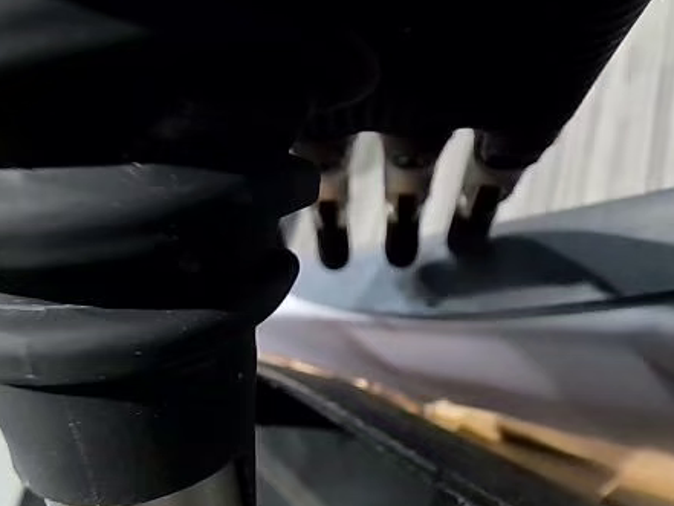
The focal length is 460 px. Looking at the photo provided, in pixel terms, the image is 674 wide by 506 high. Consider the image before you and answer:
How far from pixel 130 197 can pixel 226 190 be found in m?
0.012

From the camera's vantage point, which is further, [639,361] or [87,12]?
[639,361]

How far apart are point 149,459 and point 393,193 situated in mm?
89

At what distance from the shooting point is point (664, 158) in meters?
0.645

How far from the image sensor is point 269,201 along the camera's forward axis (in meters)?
0.071

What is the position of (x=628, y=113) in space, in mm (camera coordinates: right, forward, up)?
(435, 714, 204)

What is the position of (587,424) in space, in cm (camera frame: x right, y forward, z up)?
(6.3, 11.0, -4.3)

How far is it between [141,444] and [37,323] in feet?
0.098

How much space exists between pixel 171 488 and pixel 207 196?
0.062 m

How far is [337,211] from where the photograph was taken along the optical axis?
0.582 ft

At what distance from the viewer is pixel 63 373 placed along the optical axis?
60mm

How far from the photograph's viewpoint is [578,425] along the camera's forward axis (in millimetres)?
111

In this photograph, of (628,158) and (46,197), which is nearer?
(46,197)

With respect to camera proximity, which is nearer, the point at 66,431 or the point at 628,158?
the point at 66,431

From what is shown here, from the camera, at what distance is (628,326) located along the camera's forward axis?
0.389 ft

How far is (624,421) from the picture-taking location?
10.5 centimetres

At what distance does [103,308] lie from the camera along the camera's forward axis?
2.41 inches
